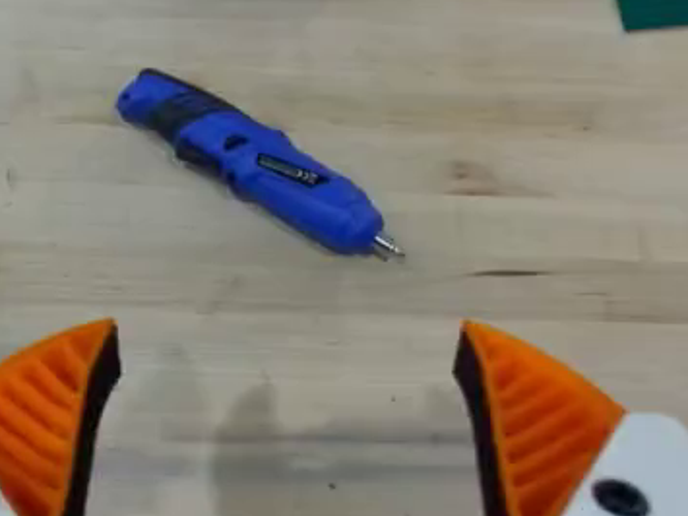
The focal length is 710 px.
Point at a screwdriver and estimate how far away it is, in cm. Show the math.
Position in the image: (247, 154)
Edge pixels: (127, 87), (393, 241)
Size in the image = sqrt((393 - 127)^2 + (241 - 87)^2) = 307 px
Physical size: about 22.1 cm
Distance = focal length * physical size / size in the image = 710 * 22.1 / 307 = 51.1 cm
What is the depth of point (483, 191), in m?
0.529
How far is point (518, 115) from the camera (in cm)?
54.3
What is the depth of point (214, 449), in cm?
48.4
